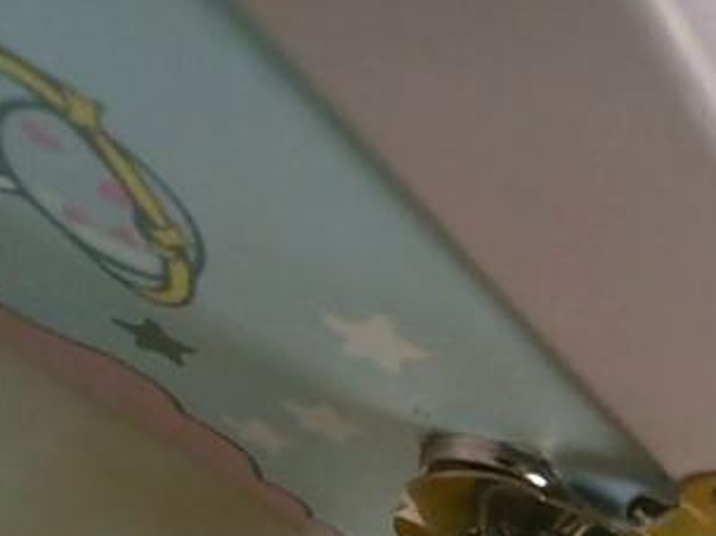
**Question:** For the spot at pixel (197, 350) and the spot at pixel (339, 131), whose distance to the camera is larger?
**Answer:** The spot at pixel (197, 350).

**Question:** How far back from the lens is the spot at pixel (287, 128), in inches?
**Answer:** Roughly 2 in.

**Question:** distance from camera to the spot at pixel (124, 435), in inches?
**Answer:** Roughly 4 in.

**Question:** Give me the depth of the spot at pixel (230, 126). Report lengths in inches.
**Answer:** Roughly 2 in.

**Question:** I'm wondering how far the spot at pixel (124, 435) is from the spot at pixel (287, 128). Report lengths in inches.
**Answer:** Roughly 2 in.

